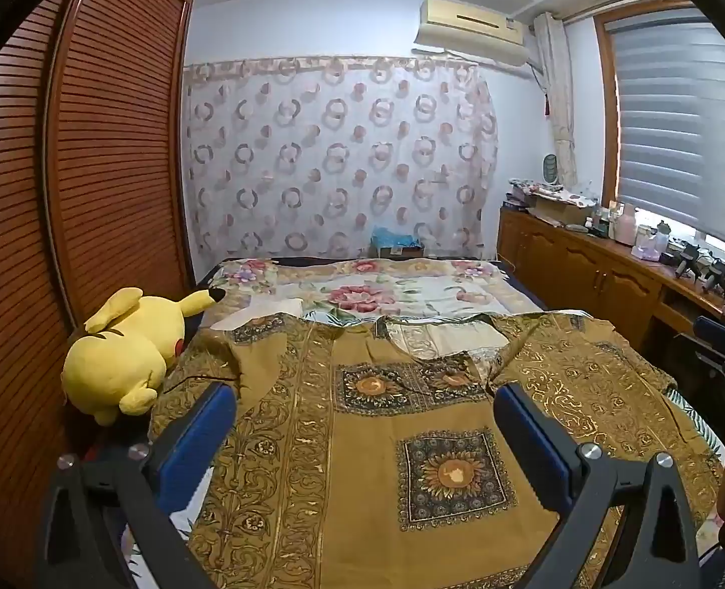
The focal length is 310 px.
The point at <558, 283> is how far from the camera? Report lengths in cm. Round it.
Approximately 161 centimetres
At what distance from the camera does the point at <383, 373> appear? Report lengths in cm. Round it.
Approximately 37 centimetres
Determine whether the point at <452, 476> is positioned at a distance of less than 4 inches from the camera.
No
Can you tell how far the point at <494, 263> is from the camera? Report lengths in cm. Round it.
Approximately 160 centimetres
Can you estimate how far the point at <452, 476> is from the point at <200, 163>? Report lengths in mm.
Approximately 2257 millimetres
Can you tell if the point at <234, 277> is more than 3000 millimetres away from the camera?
No
